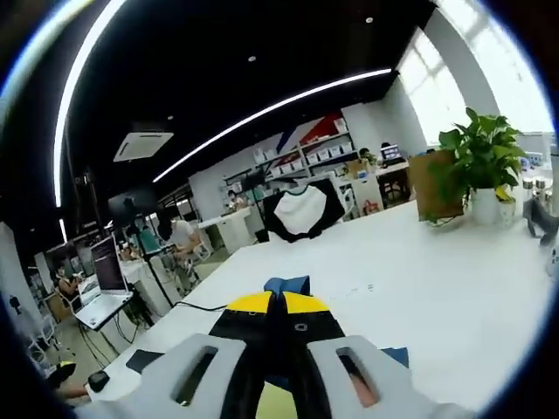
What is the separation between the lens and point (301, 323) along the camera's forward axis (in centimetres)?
7.1

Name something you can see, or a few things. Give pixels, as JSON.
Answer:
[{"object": "potted plant", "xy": [479, 166]}]

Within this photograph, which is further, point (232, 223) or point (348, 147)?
point (348, 147)

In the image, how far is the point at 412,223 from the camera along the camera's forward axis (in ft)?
1.915

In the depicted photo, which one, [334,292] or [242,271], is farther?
[242,271]

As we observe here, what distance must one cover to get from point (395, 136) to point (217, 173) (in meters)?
5.491

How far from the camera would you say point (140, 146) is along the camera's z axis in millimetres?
2360

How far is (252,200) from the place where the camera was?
13.718 ft

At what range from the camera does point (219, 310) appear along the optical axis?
50.6 cm

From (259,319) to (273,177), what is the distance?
5.404 meters

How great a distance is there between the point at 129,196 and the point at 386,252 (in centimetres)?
221.7

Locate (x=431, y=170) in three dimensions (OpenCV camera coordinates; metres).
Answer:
(0.560, -0.140, 0.487)

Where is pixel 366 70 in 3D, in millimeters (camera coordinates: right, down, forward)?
(1809, -2819, 2620)

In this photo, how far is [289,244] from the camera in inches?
36.17

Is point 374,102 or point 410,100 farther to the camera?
point 374,102

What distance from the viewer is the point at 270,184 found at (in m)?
5.487

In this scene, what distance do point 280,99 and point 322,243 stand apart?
11.533 ft

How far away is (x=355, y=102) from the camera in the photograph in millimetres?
4131
